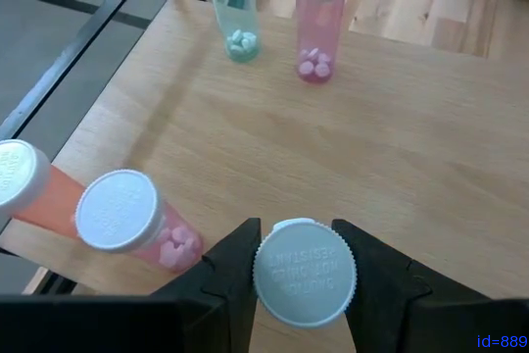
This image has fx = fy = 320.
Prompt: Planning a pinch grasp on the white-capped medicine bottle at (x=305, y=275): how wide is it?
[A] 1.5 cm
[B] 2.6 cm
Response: B

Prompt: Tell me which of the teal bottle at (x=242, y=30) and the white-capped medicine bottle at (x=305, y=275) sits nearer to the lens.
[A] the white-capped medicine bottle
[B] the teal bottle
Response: A

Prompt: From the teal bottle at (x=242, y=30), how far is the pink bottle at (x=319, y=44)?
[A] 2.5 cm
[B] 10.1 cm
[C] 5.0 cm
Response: C

